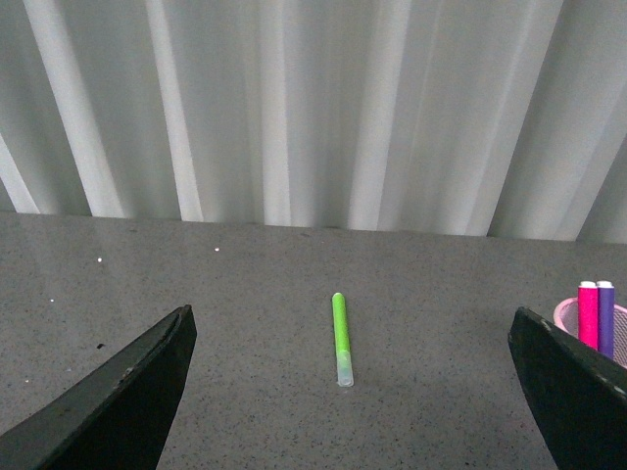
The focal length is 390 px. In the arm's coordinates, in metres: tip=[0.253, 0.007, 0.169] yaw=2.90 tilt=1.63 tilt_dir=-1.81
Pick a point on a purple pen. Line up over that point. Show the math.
Purple pen: at (605, 289)
Where the gripper would land: below the picture
Offset right in the picture ≈ 0.276 m
Offset up in the picture ≈ 0.229 m
Picture right, in the arm's axes = (cos(yaw), sin(yaw)) = (cos(2.90), sin(2.90)) = (-0.971, 0.239)
Picture up, in the arm's axes = (-sin(yaw), cos(yaw)) = (-0.239, -0.971)
Move = offset right * picture right + offset up * picture up = 0.276 * (-0.971, 0.239) + 0.229 * (-0.239, -0.971) = (-0.323, -0.156) m
Target = tip + move = (0.253, 0.007) + (-0.323, -0.156) = (-0.070, -0.149) m
Length of the move = sqrt((-0.323)^2 + (-0.156)^2) = 0.359 m
Lined up before moving (within 0.02 m)? 0.359 >= 0.02, so no
